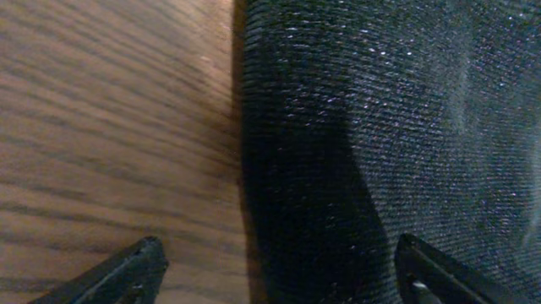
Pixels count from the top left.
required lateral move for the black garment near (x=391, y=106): Right.
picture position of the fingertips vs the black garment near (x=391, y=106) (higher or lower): Lower.
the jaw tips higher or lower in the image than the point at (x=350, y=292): Higher.
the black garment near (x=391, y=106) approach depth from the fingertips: 59 millimetres.
